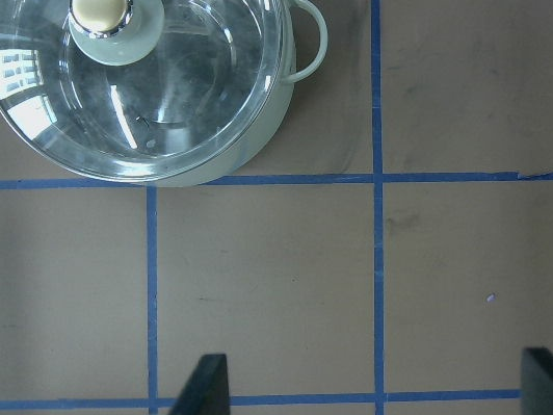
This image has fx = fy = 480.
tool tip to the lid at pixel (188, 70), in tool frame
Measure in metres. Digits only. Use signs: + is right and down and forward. -0.147, -0.135, 0.293
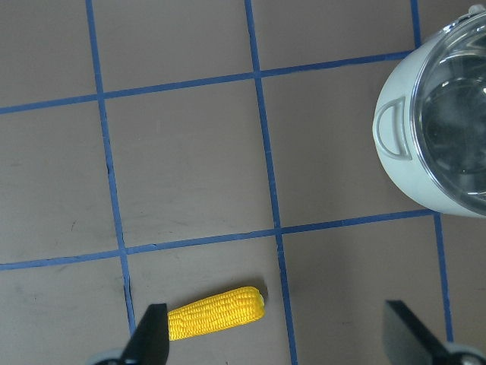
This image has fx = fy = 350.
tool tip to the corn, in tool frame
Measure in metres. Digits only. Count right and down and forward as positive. -0.052, 0.160, 0.319
